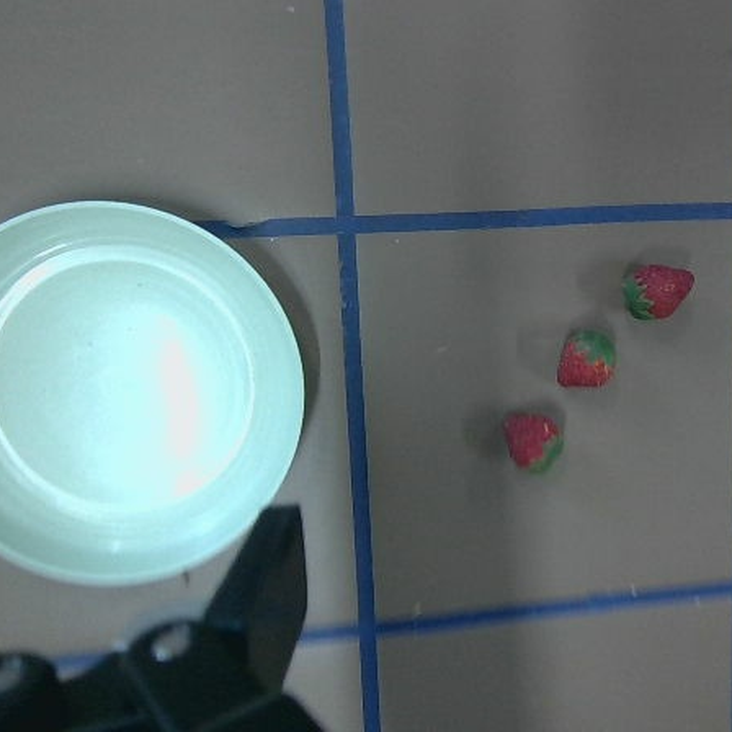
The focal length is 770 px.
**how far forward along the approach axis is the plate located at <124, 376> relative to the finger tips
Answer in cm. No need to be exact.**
25 cm

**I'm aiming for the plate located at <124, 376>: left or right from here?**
left

